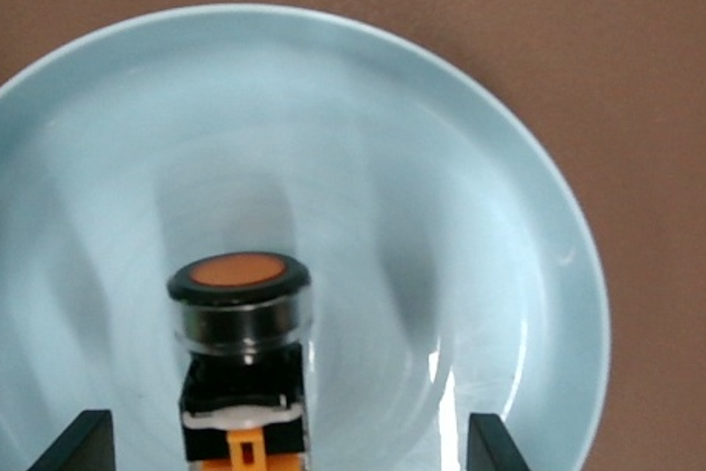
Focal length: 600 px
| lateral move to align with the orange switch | Left 1.0 cm. |
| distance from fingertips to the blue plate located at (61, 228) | 8.6 cm. |
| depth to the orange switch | 14.0 cm. |
